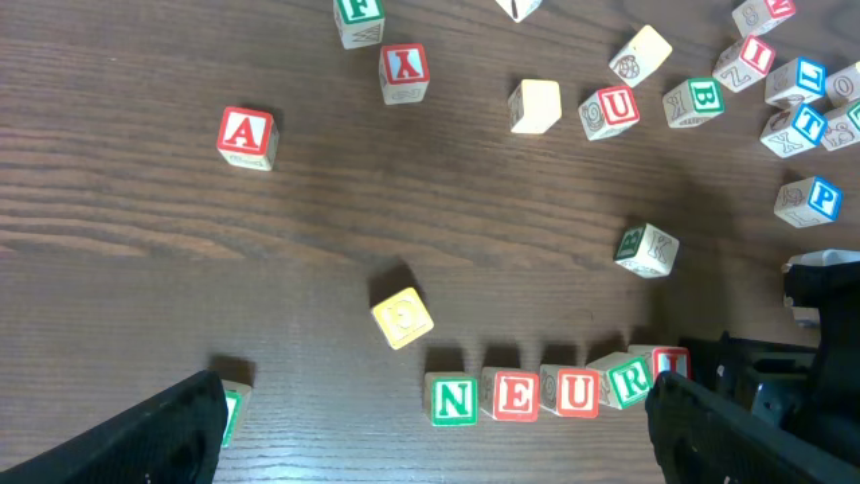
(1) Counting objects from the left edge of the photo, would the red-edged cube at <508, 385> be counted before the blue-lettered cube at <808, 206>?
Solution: yes
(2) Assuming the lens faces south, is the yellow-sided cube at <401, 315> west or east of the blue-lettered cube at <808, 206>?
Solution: east
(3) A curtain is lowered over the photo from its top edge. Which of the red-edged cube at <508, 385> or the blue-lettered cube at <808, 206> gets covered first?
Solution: the blue-lettered cube
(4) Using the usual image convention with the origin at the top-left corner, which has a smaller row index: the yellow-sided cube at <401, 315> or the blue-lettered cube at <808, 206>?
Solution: the blue-lettered cube
